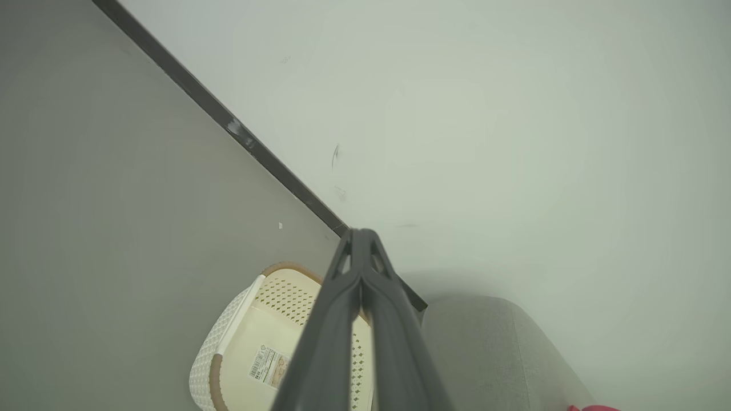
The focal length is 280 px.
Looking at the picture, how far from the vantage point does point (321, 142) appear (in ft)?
1.996

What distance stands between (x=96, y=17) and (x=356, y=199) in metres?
0.645

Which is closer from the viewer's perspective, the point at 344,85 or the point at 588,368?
the point at 344,85

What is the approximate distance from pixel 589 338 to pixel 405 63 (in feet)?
3.083

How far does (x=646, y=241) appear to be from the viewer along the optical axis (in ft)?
1.850

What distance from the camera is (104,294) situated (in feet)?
1.158

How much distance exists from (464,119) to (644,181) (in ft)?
1.161

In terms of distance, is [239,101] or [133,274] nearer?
[133,274]

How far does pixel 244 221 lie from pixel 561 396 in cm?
68.7

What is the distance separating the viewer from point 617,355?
81.4cm

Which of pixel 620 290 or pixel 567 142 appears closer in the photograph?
pixel 567 142

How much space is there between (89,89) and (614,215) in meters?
1.007

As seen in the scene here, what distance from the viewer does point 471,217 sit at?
0.633 meters

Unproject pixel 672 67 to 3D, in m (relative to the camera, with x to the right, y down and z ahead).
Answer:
(0.453, -0.191, 0.382)

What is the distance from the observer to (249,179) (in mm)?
624

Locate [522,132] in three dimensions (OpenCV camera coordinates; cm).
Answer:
(28.0, -11.4, 49.8)

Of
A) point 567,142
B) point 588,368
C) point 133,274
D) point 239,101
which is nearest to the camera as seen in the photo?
point 133,274

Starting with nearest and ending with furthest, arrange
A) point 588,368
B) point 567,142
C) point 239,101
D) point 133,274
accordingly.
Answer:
point 133,274, point 567,142, point 239,101, point 588,368

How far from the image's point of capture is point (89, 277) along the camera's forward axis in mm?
348

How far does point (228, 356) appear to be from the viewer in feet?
1.409

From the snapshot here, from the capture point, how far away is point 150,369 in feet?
1.161

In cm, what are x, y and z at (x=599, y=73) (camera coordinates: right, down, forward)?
(35.9, -18.9, 41.4)

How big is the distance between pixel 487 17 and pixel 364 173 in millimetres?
360
